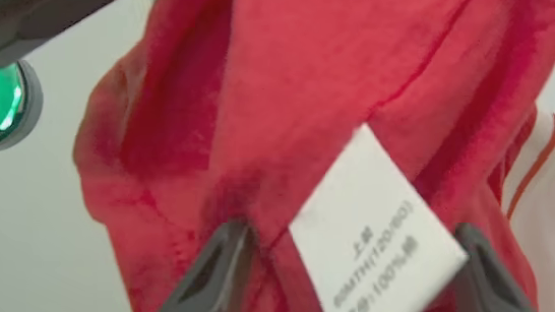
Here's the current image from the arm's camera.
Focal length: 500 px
> What depth does the camera see pixel x=24, y=13 at in centimetres? Just the number.
12.3
> Estimate the distance that separates pixel x=245, y=87 and pixel x=7, y=270. Give it in centimetres. Just the number.
69.4
> Which of these two is further from the camera: pixel x=26, y=224, pixel x=267, y=125?
pixel x=26, y=224
